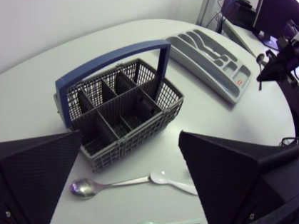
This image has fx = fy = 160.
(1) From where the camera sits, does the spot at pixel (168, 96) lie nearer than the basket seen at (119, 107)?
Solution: No
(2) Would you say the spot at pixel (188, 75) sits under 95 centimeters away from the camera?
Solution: Yes
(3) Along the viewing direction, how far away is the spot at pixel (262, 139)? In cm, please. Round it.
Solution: 45
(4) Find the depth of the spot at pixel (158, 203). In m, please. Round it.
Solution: 0.30
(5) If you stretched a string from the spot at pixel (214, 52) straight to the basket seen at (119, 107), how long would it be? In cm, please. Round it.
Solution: 55
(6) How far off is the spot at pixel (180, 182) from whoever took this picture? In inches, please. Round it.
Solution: 13
